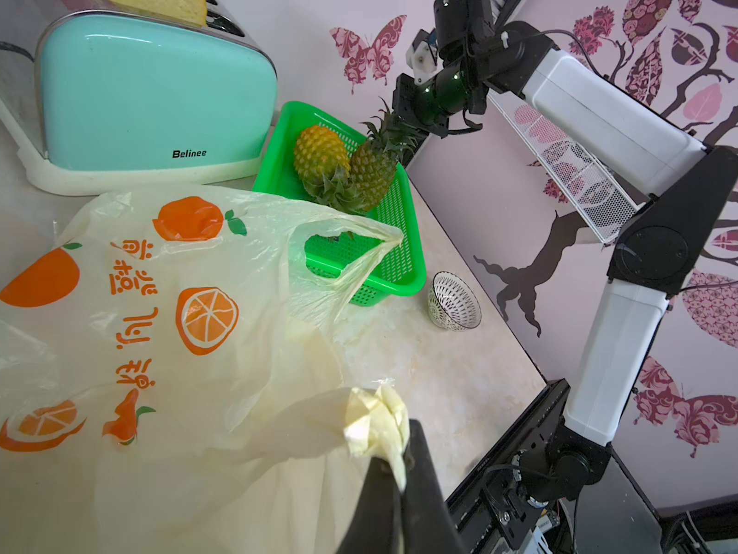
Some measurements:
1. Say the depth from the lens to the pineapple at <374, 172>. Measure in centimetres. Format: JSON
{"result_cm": 58}
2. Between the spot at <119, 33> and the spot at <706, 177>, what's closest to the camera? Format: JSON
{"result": "spot at <706, 177>"}
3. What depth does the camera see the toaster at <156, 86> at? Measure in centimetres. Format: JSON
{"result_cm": 34}
